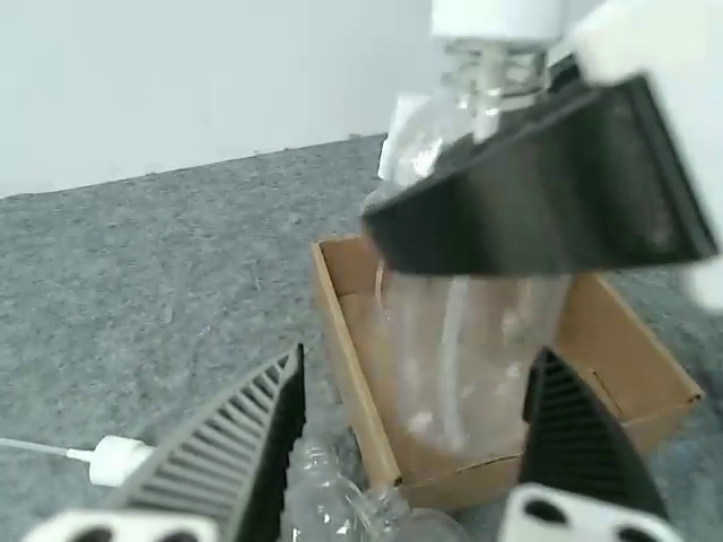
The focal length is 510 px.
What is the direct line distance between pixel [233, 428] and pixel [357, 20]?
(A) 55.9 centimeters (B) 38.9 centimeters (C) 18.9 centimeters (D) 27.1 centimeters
(B) 38.9 centimeters
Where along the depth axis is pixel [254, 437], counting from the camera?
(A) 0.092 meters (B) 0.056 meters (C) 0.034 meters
(A) 0.092 meters
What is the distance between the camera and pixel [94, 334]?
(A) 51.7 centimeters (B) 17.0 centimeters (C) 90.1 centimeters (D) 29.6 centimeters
(D) 29.6 centimeters
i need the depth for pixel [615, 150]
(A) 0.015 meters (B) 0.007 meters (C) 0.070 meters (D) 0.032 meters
(C) 0.070 meters
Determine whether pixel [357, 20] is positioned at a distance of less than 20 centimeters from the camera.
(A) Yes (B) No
(B) No
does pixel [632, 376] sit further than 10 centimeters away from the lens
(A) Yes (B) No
(A) Yes
